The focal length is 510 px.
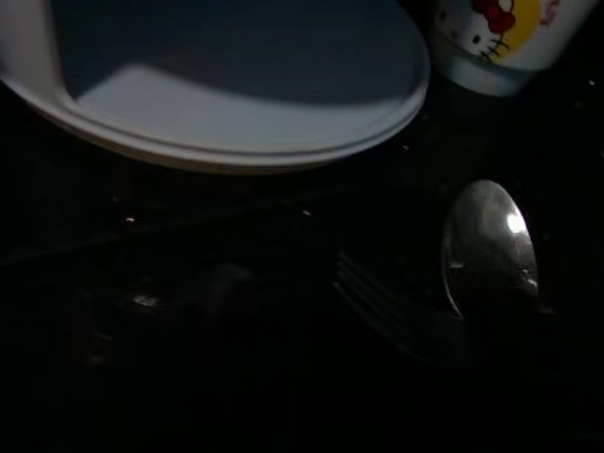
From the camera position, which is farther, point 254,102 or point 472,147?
point 472,147

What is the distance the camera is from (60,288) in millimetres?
163

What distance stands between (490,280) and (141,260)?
0.115 meters

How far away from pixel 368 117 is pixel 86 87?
116mm

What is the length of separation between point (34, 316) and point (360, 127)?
142 millimetres

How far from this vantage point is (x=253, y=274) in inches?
7.16

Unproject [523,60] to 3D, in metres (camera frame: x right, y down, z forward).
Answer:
(0.119, -0.090, 0.263)

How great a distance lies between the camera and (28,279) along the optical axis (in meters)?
0.162

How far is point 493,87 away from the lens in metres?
0.285

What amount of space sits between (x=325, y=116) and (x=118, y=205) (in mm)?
92

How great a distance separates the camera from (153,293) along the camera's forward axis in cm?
16.9

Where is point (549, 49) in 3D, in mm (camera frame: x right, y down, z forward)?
(132, -94, 259)

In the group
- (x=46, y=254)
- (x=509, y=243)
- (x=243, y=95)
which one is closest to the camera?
(x=509, y=243)

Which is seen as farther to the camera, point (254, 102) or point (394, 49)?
point (394, 49)

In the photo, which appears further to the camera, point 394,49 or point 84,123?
point 394,49

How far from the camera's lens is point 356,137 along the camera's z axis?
0.208m

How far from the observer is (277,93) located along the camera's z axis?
0.712 feet

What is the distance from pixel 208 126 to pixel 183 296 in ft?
0.218

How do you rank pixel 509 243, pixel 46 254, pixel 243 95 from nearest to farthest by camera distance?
pixel 509 243, pixel 46 254, pixel 243 95

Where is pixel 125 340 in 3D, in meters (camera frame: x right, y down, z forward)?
(-0.055, 0.035, 0.157)

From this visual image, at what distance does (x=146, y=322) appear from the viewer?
0.531ft

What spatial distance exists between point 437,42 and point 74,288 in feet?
0.748

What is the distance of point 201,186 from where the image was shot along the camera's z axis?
7.97 inches
